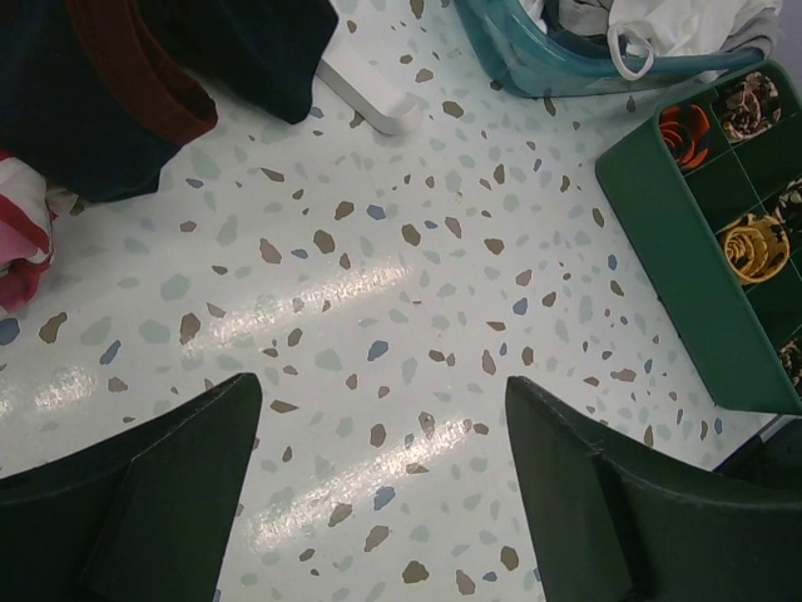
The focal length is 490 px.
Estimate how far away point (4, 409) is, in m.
0.269
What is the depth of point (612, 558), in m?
0.075
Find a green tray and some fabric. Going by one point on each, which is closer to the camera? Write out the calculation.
Green tray: pixel (733, 326), depth ~ 42.5 cm
Fabric: pixel (98, 107), depth ~ 19.0 cm
Compare the depths: 19.0 < 42.5
Closer: fabric
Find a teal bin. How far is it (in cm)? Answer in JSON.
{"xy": [516, 53], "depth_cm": 40.1}
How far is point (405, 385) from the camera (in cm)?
36.3
